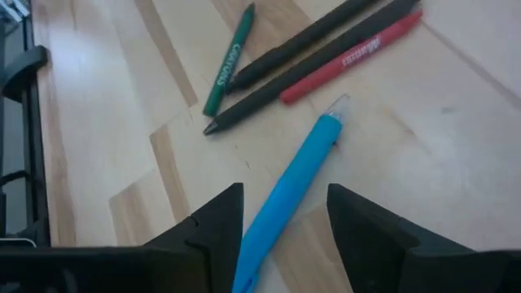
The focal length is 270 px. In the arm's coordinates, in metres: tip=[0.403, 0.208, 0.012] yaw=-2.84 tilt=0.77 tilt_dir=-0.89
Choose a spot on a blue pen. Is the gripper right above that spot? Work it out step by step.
Blue pen: at (281, 204)
Spot straight below the gripper: (297, 199)
Gap right in the image ≈ -0.008 m
Gap up in the image ≈ -0.002 m
Image right, in the arm's axes = (cos(yaw), sin(yaw)) = (cos(-2.84), sin(-2.84)) = (-0.955, -0.297)
Image up, in the arm's axes = (-sin(yaw), cos(yaw)) = (0.297, -0.955)
Move = gap right × image right + gap up × image up = -0.008 × (-0.955, -0.297) + (-0.002) × (0.297, -0.955) = (0.007, 0.004) m
Target = tip + move = (0.403, 0.208) + (0.007, 0.004) = (0.410, 0.212) m
Distance to move = √(0.007² + 0.004²) = 0.008 m
Lined up (within 0.02 m)? 0.008 < 0.02, so yes
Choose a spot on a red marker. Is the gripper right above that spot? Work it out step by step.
Red marker: at (359, 53)
Spot straight below the gripper: (297, 199)
Gap right in the image ≈ 0.037 m
Gap up in the image ≈ 0.080 m
Image right, in the arm's axes = (cos(yaw), sin(yaw)) = (cos(-2.84), sin(-2.84)) = (-0.955, -0.297)
Image up, in the arm's axes = (-sin(yaw), cos(yaw)) = (0.297, -0.955)
Move = gap right × image right + gap up × image up = 0.037 × (-0.955, -0.297) + 0.080 × (0.297, -0.955) = (-0.012, -0.087) m
Target = tip + move = (0.403, 0.208) + (-0.012, -0.087) = (0.391, 0.121) m
Distance to move = √((-0.012)² + (-0.087)²) = 0.088 m
Lined up (within 0.02 m)? 0.088 ≥ 0.02, so no
